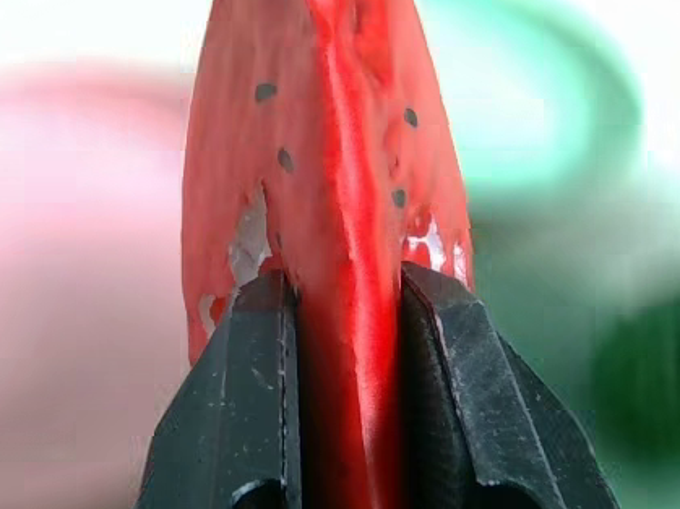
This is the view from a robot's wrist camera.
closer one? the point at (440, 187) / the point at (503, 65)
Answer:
point at (440, 187)
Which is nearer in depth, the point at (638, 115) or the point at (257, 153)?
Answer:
point at (257, 153)
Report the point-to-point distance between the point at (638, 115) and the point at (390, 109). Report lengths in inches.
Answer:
11.4
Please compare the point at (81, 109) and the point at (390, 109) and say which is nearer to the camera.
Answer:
point at (390, 109)
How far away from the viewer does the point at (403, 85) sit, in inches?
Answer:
3.5
